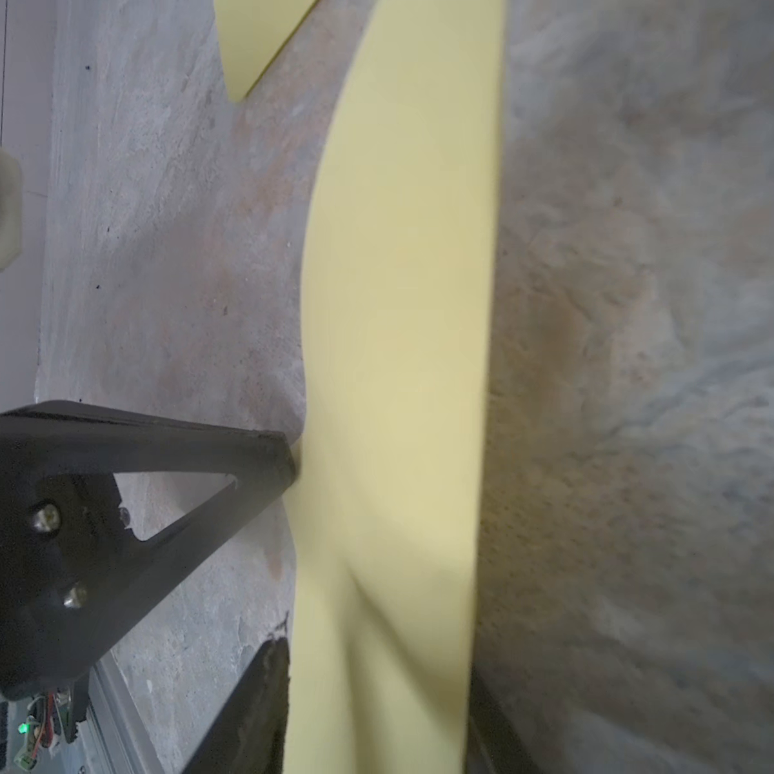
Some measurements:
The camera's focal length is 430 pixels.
The lateral correction needed for the paper near (258, 25) is to the left.
Along the tool axis, the paper near (258, 25) sits beyond the tool tip by 130 mm.
To face the paper near (258, 25) head-on, the arm should shift in its camera frame up.
